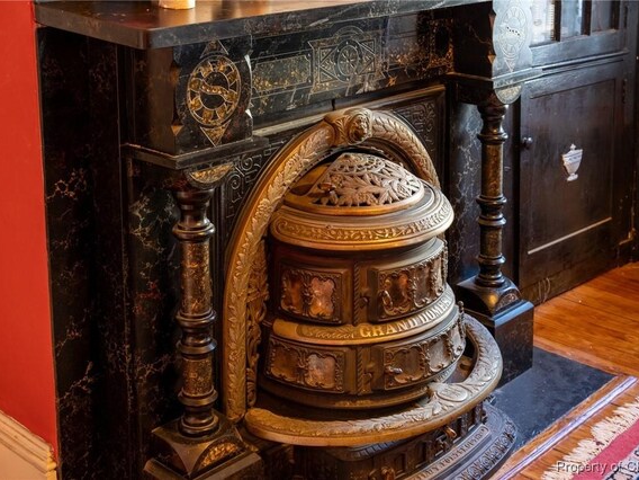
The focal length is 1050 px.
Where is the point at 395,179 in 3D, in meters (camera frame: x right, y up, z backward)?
(0.19, 0.15, -2.56)

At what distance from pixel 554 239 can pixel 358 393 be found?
57.9 inches

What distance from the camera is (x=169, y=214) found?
2.32 meters

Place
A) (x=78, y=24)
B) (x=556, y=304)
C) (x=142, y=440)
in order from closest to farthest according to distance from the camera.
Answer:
(x=78, y=24), (x=142, y=440), (x=556, y=304)

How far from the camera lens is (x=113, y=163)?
86.9 inches

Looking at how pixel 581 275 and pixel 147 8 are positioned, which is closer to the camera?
pixel 147 8

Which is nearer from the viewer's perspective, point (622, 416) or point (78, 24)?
point (78, 24)

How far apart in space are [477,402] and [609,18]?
1.75m

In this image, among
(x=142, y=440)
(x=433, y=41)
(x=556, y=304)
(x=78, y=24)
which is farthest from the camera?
(x=556, y=304)

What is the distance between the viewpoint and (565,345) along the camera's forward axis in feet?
11.4

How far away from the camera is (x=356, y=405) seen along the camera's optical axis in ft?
8.23

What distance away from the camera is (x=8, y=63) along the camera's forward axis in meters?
2.22

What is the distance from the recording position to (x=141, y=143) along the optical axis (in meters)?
2.14

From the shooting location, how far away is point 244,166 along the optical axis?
7.96 feet

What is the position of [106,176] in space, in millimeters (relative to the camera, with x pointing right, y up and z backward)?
(-454, 135, -2233)

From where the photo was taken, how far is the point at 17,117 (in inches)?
88.1

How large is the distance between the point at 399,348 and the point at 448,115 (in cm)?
80

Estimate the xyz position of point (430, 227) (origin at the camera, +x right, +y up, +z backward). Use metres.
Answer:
(0.26, 0.03, -2.51)

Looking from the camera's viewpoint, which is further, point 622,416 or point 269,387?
point 622,416

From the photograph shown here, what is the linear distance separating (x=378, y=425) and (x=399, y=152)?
0.75 m

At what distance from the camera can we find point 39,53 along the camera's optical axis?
2.13 metres

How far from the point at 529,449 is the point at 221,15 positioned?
1490 mm

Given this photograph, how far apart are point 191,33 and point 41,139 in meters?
0.45
